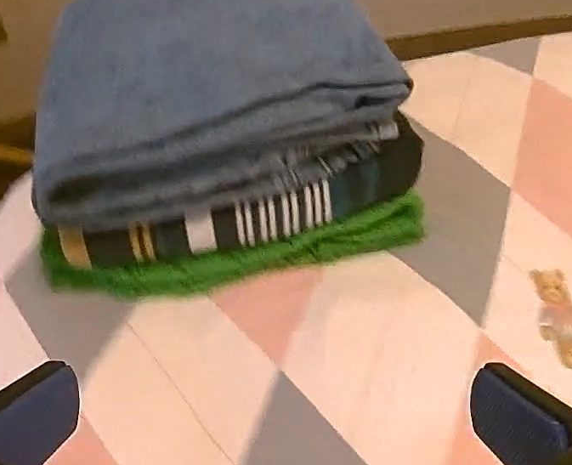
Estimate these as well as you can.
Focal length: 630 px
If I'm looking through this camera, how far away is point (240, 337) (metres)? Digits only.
0.418
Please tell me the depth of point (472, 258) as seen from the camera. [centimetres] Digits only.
44.6
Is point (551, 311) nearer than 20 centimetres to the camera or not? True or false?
False.
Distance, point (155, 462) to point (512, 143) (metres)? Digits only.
0.377
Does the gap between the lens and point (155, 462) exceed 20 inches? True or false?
False.
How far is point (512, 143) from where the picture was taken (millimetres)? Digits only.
513
